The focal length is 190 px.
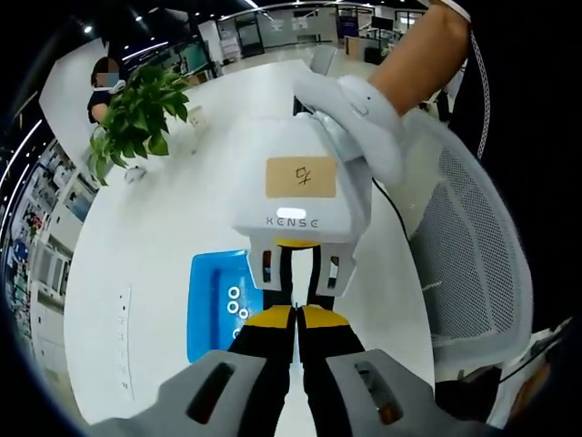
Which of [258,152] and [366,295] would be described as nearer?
[258,152]

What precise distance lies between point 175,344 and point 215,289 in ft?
0.441

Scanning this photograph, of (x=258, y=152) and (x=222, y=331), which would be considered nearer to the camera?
(x=258, y=152)

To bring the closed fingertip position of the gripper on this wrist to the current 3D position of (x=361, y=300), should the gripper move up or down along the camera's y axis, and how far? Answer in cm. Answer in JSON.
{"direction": "down", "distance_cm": 5.9}

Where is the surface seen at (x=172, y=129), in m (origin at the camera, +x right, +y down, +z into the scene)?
(-0.570, -0.416, 0.686)

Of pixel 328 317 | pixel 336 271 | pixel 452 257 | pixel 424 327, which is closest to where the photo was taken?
pixel 328 317

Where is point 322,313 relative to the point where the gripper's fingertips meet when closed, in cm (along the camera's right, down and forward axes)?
(1.1, -0.6, -1.8)

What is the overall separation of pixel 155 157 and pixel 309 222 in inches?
30.61

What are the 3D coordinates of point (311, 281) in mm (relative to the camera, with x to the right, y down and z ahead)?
(13, 50, 150)

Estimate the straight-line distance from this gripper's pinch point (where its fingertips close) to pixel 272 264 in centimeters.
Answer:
4.5

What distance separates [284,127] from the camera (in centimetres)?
7.1

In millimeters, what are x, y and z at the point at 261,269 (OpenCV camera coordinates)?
(-27, 40, 149)

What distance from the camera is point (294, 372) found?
0.668 feet

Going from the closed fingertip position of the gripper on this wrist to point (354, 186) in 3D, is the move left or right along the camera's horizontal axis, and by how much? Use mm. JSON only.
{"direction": "right", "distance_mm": 19}

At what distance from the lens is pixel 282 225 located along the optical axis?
0.069m

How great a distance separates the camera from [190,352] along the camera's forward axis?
18.4 cm

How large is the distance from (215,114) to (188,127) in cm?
12.8

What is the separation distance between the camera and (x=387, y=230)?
30.4 cm

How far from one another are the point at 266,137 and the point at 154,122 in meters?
0.506

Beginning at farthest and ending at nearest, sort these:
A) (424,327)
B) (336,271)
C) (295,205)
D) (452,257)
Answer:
(452,257) → (424,327) → (336,271) → (295,205)

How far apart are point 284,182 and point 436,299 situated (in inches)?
13.88

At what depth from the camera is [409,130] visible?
0.966 feet

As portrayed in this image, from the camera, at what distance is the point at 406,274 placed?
25.8cm

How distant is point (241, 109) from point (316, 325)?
0.771 metres

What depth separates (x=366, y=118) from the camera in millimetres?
57

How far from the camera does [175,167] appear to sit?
0.499m

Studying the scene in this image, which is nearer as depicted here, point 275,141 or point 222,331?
point 275,141
